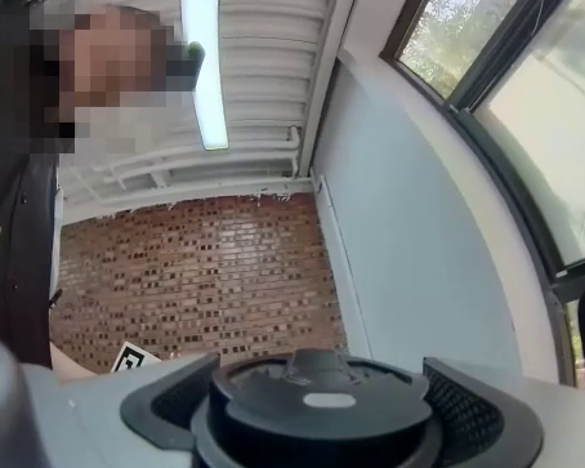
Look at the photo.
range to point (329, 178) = 5.4ft.
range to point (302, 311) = 5.0ft.
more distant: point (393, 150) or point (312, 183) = Point (312, 183).
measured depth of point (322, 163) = 5.9ft.
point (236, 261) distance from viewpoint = 5.5ft.
